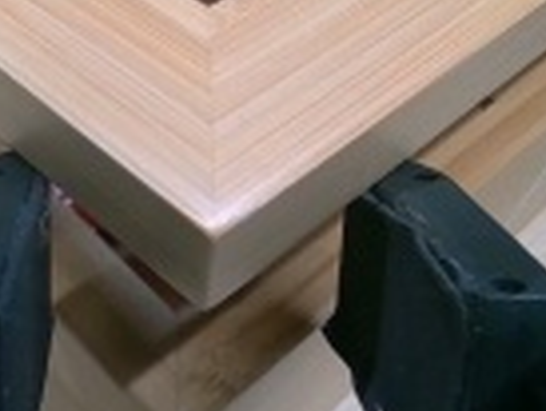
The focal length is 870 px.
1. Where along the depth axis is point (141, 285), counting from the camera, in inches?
approx. 3.7 inches
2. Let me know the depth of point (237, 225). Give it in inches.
approx. 3.0 inches
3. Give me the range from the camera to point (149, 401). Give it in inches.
approx. 3.5 inches
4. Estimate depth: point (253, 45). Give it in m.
approx. 0.090 meters
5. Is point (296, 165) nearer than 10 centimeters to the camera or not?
yep
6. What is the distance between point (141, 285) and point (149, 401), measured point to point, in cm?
approx. 1.3 centimeters
